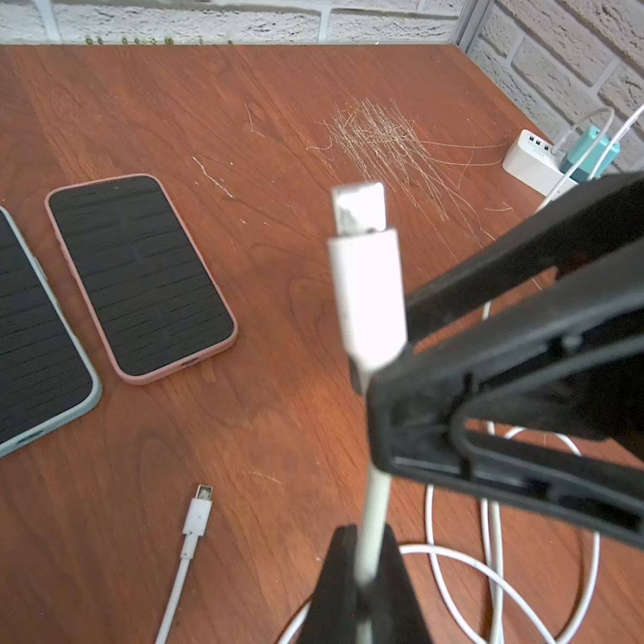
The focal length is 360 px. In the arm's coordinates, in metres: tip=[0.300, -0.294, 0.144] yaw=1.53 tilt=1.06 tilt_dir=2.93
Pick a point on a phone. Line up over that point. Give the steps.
Phone: at (156, 302)
Spot straight below the gripper: (300, 554)
Offset right in the image ~ -0.108 m
Offset up in the image ~ 0.133 m
Image right, in the arm's axes = (cos(yaw), sin(yaw)) = (cos(1.53), sin(1.53)) = (0.041, 0.999)
Image up, in the arm's axes = (-sin(yaw), cos(yaw)) = (-0.999, 0.041)
Move = offset right * image right + offset up * image up = -0.108 * (0.041, 0.999) + 0.133 * (-0.999, 0.041) = (-0.137, -0.102) m
Goal = tip + move = (0.300, -0.294) + (-0.137, -0.102) = (0.163, -0.396) m
Distance to move = sqrt((-0.137)**2 + (-0.102)**2) = 0.171 m
Lined up already (within 0.02 m)? 0.171 >= 0.02, so no
